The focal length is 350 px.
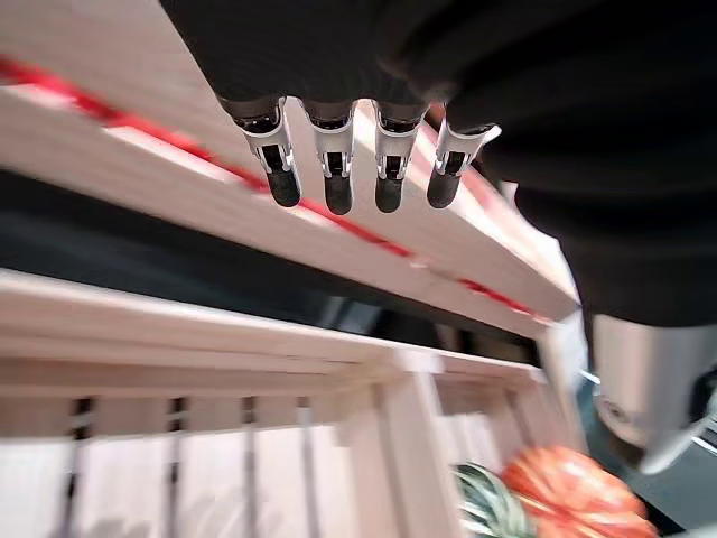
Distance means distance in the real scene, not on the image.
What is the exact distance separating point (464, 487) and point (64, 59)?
55.6cm

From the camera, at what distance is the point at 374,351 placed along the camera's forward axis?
0.426 meters

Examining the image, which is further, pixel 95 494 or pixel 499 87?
pixel 95 494

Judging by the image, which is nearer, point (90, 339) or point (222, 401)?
point (90, 339)

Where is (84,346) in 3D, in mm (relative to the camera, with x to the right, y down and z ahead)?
(-237, 48, 296)

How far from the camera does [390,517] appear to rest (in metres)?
0.407

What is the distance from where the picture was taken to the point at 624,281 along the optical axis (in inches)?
5.55

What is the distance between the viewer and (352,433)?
1.555 feet

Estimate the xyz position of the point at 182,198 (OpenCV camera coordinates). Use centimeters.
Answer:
(-14.0, -6.9, 26.8)

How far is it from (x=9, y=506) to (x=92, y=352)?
0.123 metres

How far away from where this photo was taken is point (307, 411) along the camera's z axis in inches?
18.36

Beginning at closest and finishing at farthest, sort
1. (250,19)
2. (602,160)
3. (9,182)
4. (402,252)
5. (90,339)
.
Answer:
(250,19) < (602,160) < (9,182) < (90,339) < (402,252)

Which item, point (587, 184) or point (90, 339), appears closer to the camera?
point (587, 184)

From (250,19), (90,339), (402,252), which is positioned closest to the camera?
(250,19)

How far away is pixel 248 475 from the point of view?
1.291 feet

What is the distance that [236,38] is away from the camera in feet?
0.219

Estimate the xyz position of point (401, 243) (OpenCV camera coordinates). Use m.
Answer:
(0.039, -0.051, 0.389)

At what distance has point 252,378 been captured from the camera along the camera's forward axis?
0.432 metres

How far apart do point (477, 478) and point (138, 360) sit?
0.450 metres

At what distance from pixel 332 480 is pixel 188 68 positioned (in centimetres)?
45.1

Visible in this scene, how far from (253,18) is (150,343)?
31.6 cm

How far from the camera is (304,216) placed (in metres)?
0.317

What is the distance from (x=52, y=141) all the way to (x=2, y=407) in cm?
22.2
